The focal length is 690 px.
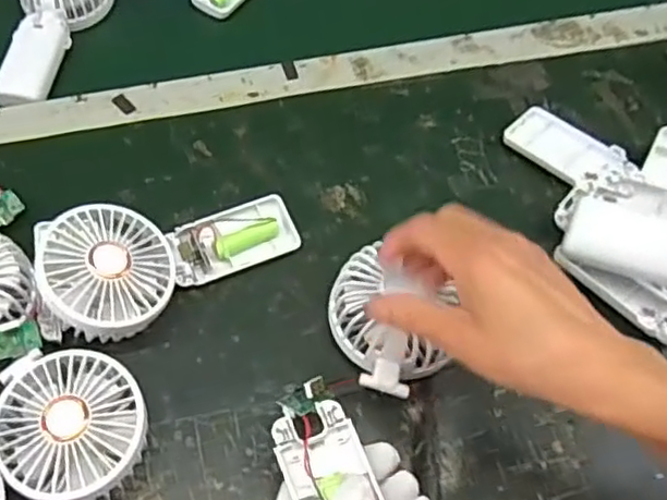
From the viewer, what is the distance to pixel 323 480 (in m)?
0.37

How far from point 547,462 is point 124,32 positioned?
57.6 centimetres

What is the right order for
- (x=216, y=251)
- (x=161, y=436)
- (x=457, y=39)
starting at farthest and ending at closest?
(x=457, y=39)
(x=216, y=251)
(x=161, y=436)

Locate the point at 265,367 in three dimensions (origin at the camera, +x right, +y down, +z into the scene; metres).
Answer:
(-0.048, 0.078, 0.455)

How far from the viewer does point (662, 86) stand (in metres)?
0.64

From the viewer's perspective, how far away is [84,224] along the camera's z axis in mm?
432

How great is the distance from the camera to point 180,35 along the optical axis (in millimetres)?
731

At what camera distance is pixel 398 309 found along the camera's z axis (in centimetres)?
38.0

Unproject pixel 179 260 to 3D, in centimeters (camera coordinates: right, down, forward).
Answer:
(-10.9, 0.7, 46.7)

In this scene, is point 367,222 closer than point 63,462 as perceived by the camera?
No

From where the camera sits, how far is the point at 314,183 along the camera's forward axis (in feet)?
1.77

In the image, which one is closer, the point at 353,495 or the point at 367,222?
the point at 353,495

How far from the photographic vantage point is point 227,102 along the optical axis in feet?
1.90

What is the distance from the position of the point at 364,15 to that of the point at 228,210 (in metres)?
0.42

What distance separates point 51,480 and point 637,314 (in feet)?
1.25

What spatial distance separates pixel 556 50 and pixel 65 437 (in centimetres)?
52.4

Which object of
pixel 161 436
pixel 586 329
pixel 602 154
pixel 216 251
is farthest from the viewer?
pixel 602 154

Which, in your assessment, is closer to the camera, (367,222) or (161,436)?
(161,436)

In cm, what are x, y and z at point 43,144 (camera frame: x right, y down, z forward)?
(-23.9, -8.7, 53.5)

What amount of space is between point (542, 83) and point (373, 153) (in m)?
0.17

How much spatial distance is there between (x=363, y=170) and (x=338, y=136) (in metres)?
0.04

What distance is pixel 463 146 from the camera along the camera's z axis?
22.72 inches

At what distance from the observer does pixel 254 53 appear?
76.1 cm
